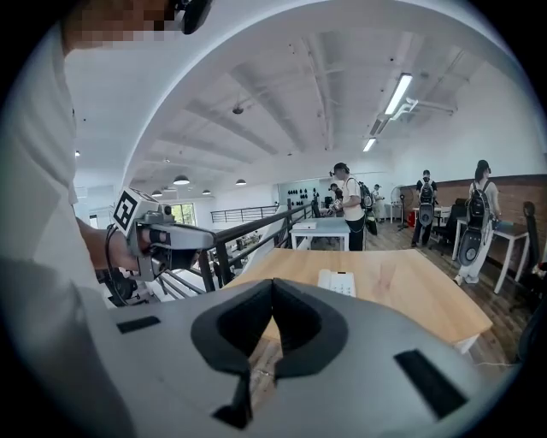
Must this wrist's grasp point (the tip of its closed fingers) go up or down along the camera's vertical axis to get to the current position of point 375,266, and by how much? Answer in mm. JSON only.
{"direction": "down", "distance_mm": 248}

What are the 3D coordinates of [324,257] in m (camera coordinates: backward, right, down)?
(-0.884, 0.375, 0.300)

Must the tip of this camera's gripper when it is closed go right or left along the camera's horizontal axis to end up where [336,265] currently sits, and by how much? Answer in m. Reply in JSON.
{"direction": "right", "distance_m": 0.412}

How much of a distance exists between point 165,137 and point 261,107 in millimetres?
2951

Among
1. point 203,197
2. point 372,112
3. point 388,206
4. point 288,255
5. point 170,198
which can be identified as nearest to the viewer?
point 288,255

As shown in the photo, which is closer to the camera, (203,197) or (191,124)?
(191,124)

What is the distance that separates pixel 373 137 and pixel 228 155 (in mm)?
5530

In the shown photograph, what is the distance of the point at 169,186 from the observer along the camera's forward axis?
18.086ft

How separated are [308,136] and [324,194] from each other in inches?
108.73

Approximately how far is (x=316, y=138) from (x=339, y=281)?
5.650 meters

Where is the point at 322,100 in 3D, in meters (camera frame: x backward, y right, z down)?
(-2.194, 1.110, -2.613)

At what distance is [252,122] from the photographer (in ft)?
11.305

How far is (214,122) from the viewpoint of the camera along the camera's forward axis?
2850mm

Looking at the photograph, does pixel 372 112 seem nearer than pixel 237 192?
Yes

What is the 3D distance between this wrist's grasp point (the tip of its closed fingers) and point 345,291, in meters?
0.521

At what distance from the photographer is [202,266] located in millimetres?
697

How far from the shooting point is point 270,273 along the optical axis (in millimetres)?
767

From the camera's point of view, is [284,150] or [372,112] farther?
[284,150]

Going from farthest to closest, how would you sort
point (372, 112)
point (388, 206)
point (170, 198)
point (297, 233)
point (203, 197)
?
1. point (203, 197)
2. point (170, 198)
3. point (388, 206)
4. point (372, 112)
5. point (297, 233)

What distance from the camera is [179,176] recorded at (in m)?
3.509

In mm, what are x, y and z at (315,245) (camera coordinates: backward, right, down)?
(-3176, 1097, 743)

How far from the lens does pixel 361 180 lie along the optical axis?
5008 millimetres

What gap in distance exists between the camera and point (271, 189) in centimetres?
630.4

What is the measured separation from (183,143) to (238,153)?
104.77 inches

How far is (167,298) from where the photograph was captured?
129.2cm

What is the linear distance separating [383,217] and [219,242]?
6451 millimetres

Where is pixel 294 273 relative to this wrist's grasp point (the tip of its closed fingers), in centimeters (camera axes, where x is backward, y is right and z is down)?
(-63.1, 13.6, 28.8)
